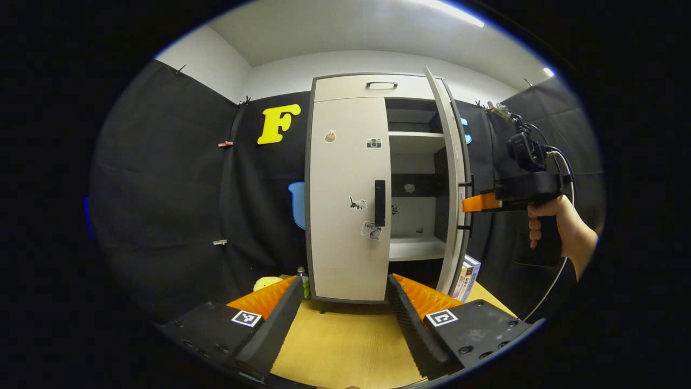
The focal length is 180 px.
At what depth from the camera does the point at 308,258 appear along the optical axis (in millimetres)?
548

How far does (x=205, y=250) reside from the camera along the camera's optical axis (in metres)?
0.73

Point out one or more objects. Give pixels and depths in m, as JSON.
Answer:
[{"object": "cabinet", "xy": [373, 87], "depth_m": 0.503}]

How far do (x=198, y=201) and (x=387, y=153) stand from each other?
100.3 cm

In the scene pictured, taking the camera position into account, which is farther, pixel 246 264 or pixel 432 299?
pixel 246 264

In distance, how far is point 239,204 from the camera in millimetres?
963

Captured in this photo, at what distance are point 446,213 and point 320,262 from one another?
1.741 feet

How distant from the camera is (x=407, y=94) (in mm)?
482

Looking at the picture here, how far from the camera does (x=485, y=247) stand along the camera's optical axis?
754mm

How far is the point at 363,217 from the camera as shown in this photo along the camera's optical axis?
1.680 ft

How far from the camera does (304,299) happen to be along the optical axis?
674 millimetres

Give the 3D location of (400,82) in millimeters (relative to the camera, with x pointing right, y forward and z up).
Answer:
(207, 485, 481)

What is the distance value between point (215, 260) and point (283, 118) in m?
1.10

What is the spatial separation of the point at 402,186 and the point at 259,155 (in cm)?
85.3

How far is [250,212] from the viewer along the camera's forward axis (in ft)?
3.17

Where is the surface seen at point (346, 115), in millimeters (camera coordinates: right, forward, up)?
(6, 517, 309)

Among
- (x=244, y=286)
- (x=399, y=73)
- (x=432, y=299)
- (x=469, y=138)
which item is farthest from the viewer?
(x=244, y=286)

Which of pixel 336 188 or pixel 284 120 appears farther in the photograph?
pixel 284 120
